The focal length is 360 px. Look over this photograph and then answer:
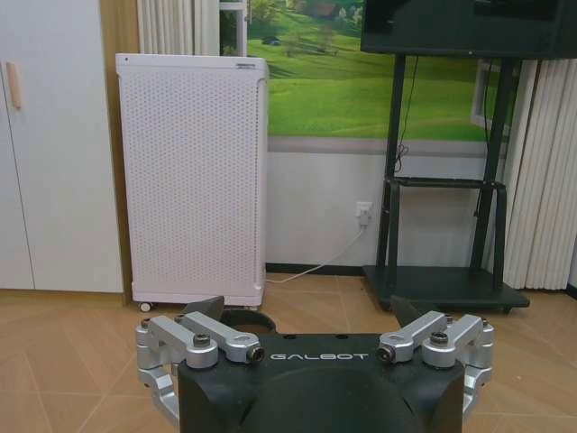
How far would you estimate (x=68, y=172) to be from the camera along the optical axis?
1.435m

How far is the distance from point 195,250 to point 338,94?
1061 millimetres

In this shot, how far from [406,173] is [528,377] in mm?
1073

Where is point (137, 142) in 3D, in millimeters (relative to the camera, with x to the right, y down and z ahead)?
(-598, -307, 1382)

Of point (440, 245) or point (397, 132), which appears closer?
point (397, 132)

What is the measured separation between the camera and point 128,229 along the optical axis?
1.533 m

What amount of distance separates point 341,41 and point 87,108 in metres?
1.202

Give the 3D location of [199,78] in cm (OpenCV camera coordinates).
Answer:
(-33.9, -53.6, 131.9)

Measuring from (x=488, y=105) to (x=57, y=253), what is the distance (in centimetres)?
217.7

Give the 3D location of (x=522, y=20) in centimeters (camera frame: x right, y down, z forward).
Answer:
(99.0, -85.8, 149.9)

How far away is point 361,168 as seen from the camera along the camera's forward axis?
1906 millimetres

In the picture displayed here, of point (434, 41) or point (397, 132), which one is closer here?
point (434, 41)

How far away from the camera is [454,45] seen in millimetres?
1519

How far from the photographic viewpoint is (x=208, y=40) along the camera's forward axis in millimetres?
1642

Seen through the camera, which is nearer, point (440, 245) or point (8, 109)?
point (8, 109)

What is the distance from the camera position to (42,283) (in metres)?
1.563

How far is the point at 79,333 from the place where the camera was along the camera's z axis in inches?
54.42

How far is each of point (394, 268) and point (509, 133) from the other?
3.072 ft

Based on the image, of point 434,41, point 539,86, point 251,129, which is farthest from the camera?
point 539,86

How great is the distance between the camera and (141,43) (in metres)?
1.634

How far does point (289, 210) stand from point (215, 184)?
63.8 cm

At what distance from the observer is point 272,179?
6.344ft

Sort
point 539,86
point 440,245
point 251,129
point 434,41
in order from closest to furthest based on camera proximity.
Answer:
1. point 251,129
2. point 434,41
3. point 539,86
4. point 440,245
